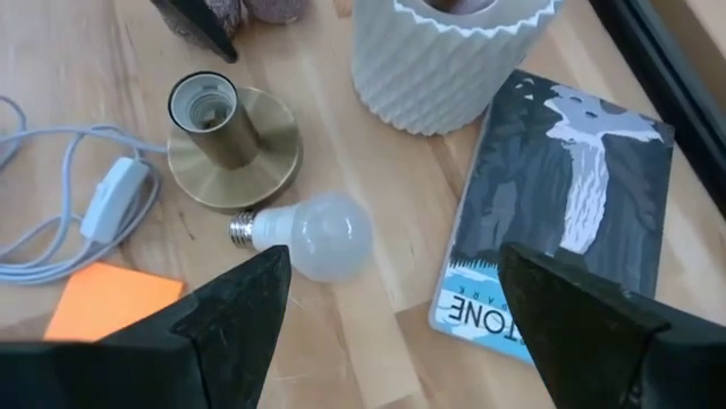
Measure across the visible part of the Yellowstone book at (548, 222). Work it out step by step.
True span ≈ 15.3 cm
Edges: (462, 197), (659, 256)
Span in pixels = √((659 - 462)² + (256 - 197)²) = 206 px
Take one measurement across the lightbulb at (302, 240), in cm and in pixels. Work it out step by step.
True span ≈ 4.9 cm
Edges: (294, 205), (313, 280)
Span in pixels = √((313 - 294)² + (280 - 205)²) = 77 px
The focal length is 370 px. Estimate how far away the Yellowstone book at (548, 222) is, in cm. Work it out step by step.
Depth = focal length × true span / span in pixels = 370 × 15.3 / 206 = 27.5 cm
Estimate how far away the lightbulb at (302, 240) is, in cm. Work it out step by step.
Depth = focal length × true span / span in pixels = 370 × 4.9 / 77 = 23.5 cm
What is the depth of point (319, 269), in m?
0.23
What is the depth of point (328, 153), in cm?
28.5
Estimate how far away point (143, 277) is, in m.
0.25
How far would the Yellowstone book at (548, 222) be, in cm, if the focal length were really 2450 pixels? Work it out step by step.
Depth = focal length × true span / span in pixels = 2450 × 15.3 / 206 = 182.0 cm
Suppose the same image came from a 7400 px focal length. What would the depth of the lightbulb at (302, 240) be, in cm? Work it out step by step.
Depth = focal length × true span / span in pixels = 7400 × 4.9 / 77 = 470.9 cm
